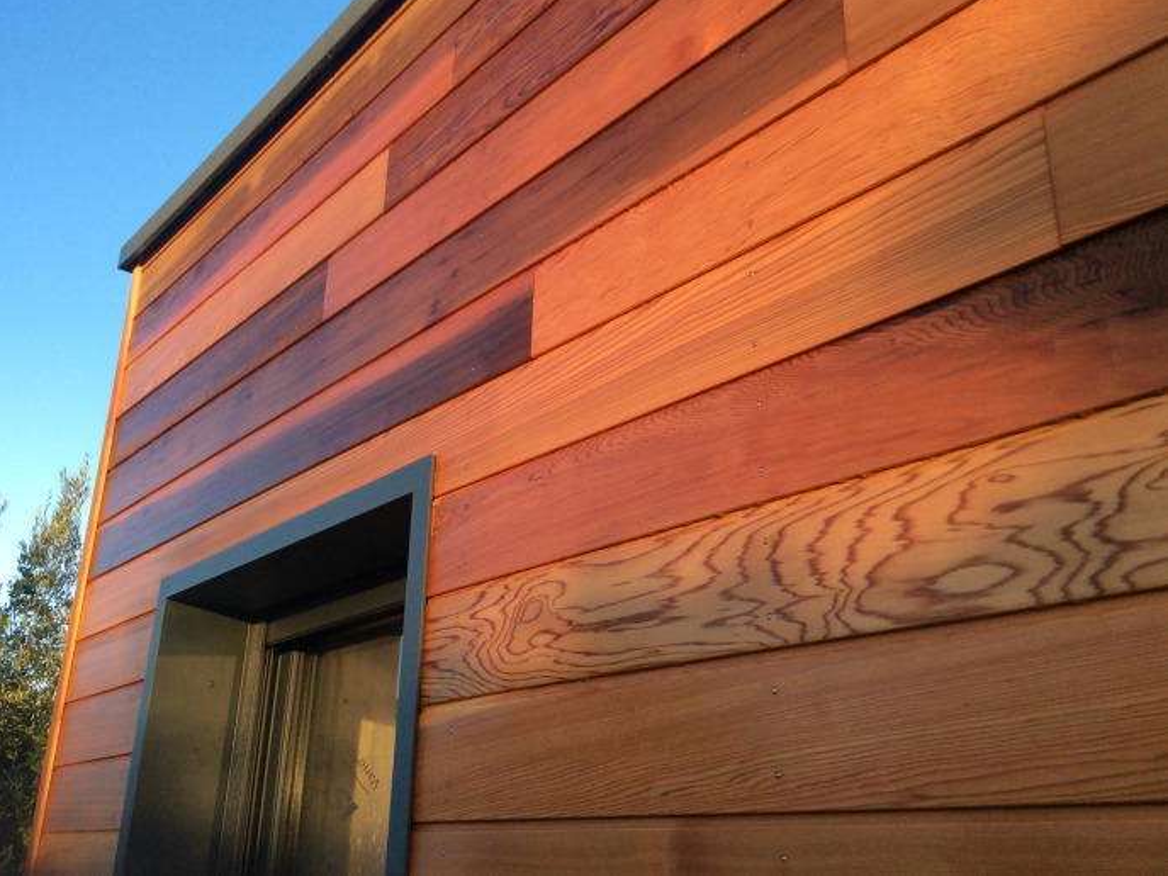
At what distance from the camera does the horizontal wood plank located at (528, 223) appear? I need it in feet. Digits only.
9.6
